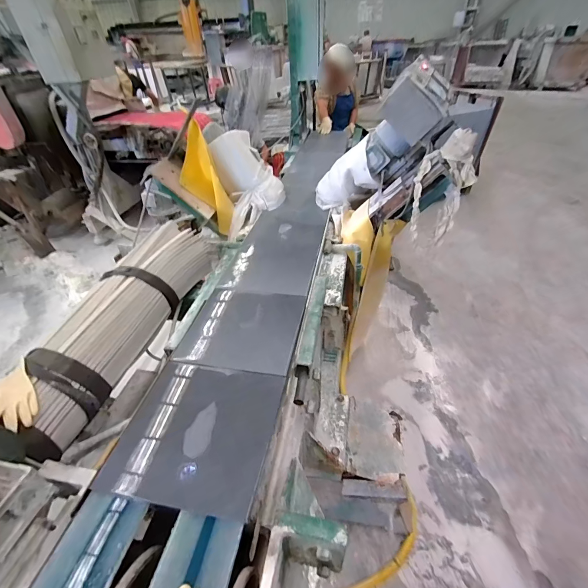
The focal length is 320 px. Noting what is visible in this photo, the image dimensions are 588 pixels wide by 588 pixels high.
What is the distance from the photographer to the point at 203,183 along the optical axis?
1465 mm

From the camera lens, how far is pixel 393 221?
1.293m

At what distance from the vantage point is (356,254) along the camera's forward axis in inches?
50.46

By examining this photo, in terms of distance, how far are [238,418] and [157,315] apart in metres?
0.575

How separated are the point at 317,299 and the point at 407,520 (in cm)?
89.0

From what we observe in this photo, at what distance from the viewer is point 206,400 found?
27.63 inches

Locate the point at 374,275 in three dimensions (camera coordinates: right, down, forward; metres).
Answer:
(0.351, -0.081, 1.407)

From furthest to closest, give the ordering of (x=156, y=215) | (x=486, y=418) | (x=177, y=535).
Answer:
1. (x=156, y=215)
2. (x=486, y=418)
3. (x=177, y=535)

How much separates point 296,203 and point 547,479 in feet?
5.089

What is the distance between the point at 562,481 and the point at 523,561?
365mm

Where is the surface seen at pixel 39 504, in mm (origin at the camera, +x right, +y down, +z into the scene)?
(-456, 379, 560)

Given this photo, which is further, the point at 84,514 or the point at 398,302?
the point at 398,302

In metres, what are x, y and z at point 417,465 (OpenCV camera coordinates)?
(0.511, 0.709, 1.284)

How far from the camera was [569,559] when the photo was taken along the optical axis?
1030mm

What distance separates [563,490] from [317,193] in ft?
5.189

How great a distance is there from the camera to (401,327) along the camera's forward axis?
1940 millimetres

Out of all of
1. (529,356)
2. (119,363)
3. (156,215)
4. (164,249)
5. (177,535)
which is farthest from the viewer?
(156,215)

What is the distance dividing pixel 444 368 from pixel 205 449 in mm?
1439

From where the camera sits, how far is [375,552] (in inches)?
41.74

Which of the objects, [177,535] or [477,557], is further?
[477,557]

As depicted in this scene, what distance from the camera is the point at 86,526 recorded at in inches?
21.00

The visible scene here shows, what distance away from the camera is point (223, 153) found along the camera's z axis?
1.471m
